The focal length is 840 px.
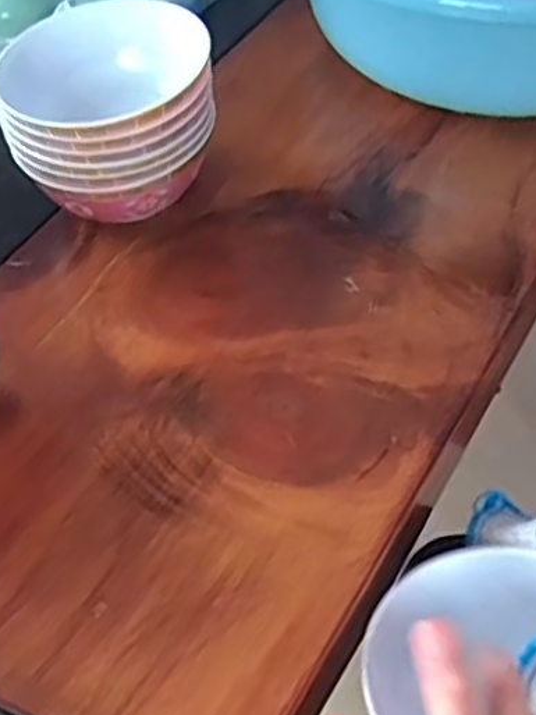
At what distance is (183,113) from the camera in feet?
1.370

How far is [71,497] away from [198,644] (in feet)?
0.290

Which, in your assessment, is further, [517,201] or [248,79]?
[248,79]

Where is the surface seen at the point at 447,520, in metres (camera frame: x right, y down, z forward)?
(0.242, 0.220, 1.189)

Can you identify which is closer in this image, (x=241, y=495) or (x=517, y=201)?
(x=241, y=495)

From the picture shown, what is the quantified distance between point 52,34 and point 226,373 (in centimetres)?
21.5

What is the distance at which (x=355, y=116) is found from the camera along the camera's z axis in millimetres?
527

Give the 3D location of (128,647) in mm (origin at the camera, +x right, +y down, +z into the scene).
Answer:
(-55, 113, 337)

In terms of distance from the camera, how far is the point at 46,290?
45.4 centimetres

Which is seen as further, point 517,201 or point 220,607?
point 517,201

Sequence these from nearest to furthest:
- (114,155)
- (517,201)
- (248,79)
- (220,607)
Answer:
1. (220,607)
2. (114,155)
3. (517,201)
4. (248,79)

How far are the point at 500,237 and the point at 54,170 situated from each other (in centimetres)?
24.0

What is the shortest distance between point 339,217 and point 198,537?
20.4 centimetres

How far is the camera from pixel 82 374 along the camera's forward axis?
416 mm

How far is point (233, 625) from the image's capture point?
1.116 feet

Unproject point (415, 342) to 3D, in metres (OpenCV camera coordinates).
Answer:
(0.071, -0.008, 0.418)

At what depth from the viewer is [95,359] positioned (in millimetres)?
422

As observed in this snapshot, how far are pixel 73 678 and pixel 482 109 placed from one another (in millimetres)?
376

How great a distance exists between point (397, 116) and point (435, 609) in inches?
11.54

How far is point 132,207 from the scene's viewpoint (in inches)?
17.67

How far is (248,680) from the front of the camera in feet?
1.071

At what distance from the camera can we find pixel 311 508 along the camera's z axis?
36.7cm

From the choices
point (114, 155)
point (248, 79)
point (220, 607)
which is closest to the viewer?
point (220, 607)
